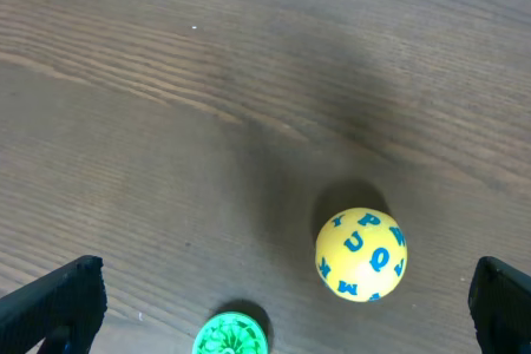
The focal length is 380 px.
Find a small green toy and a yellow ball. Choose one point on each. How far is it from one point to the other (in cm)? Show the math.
Small green toy: pixel (230, 335), depth ≈ 26.5 cm
Yellow ball: pixel (362, 251), depth ≈ 25.0 cm
Gap in the image plane ≈ 10.8 cm
Depth gap = 26.5 - 25.0 = 1.5 cm
Total distance = √(gap in the image plane² + depth gap²) = √(10.8² + 1.5²) = 10.9 cm
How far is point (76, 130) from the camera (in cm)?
35.5
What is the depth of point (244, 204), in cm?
32.8
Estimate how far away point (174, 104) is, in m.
0.366
